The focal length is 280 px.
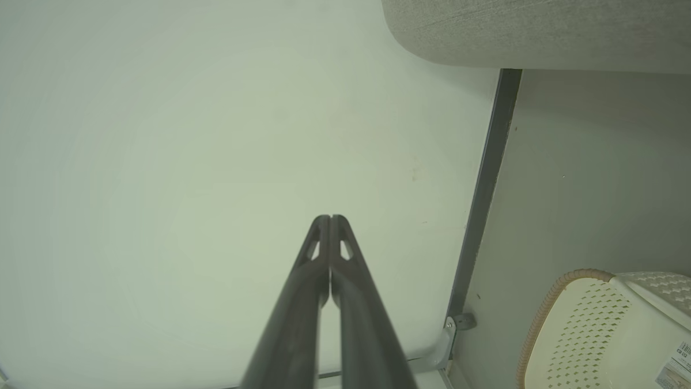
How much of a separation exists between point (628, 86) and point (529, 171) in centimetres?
22.3

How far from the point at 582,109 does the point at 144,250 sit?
88.9 centimetres

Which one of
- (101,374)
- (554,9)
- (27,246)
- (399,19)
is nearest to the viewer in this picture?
(554,9)

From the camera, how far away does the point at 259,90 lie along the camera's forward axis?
51.4 centimetres

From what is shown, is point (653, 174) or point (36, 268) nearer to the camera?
point (653, 174)

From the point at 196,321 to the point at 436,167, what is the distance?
0.72m

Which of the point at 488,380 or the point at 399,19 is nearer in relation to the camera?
the point at 399,19

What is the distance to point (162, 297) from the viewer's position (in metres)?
0.66

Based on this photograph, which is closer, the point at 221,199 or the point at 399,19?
the point at 399,19

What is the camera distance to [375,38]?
0.51 m

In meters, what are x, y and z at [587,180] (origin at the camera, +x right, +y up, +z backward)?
(0.409, 0.024, -0.474)

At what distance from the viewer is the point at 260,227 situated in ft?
2.07

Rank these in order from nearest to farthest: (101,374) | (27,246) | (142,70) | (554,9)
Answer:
(554,9)
(142,70)
(27,246)
(101,374)

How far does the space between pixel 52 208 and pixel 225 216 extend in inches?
12.61

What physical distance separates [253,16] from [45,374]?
105.1 cm

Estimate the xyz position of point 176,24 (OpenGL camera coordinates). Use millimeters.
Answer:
(-267, 268, -450)

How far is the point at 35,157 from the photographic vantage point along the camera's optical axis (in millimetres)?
475

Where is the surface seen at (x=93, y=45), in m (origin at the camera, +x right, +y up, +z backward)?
(-0.399, 0.235, -0.437)

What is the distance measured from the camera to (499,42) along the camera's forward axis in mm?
244

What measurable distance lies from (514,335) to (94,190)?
96.9cm

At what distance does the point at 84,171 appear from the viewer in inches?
19.90

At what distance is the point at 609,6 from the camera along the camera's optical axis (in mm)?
145

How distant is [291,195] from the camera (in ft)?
2.01
